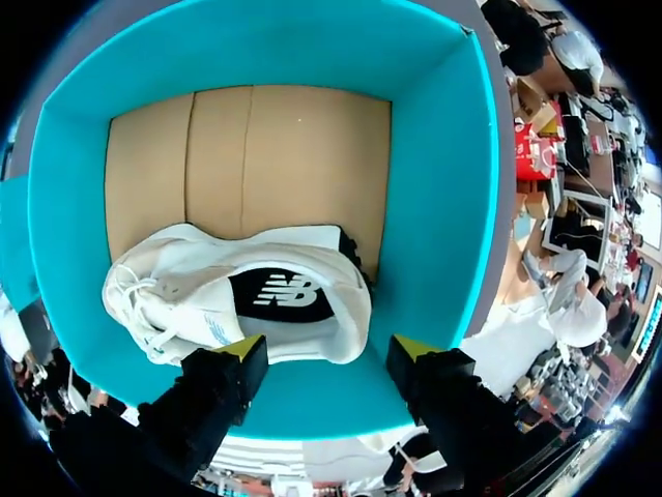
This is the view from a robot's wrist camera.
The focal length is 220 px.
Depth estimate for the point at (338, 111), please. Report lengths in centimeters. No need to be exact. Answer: About 19 cm
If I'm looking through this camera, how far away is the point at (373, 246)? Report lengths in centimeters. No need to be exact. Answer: About 23 cm
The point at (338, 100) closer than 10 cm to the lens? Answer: No
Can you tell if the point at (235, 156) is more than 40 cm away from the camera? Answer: No
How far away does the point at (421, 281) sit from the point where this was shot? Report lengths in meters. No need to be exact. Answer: About 0.15 m
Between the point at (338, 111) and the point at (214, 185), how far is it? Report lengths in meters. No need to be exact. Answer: About 0.14 m
